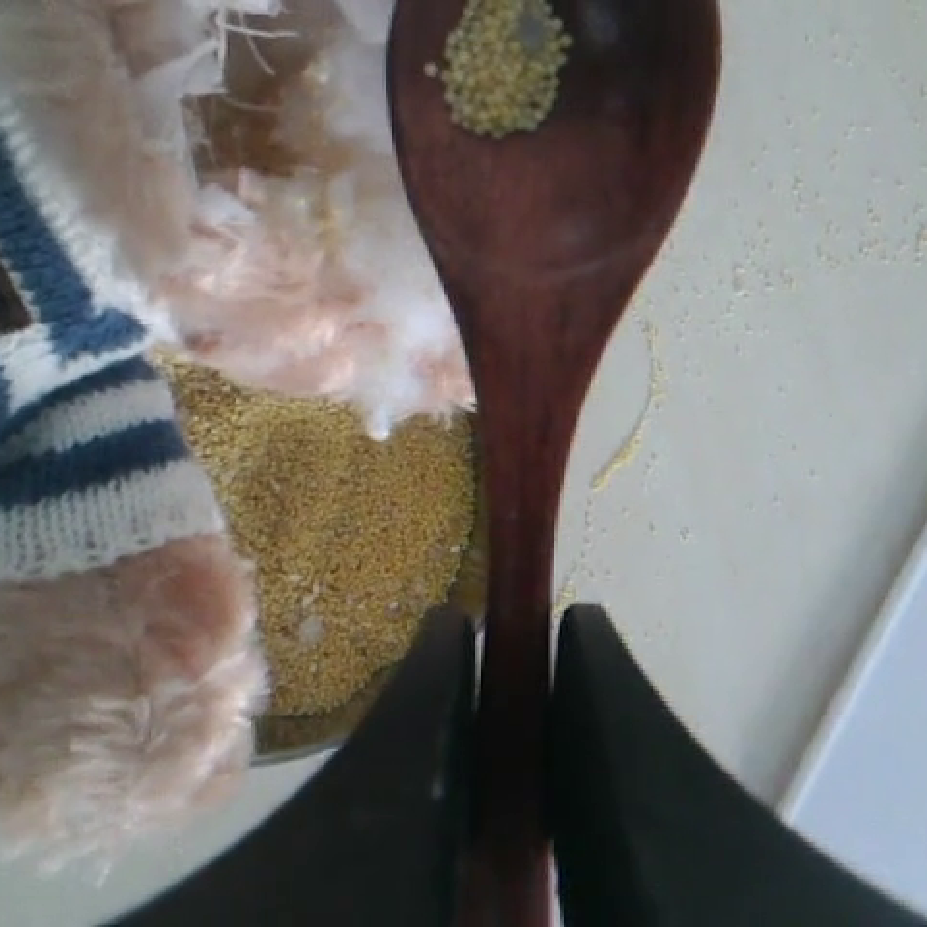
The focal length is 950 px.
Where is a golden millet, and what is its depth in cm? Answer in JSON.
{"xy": [508, 47], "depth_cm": 10.1}
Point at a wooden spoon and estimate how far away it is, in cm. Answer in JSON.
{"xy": [547, 223], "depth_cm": 10.2}
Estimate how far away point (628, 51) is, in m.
0.103
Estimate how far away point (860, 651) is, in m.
0.404
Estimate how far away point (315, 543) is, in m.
0.273
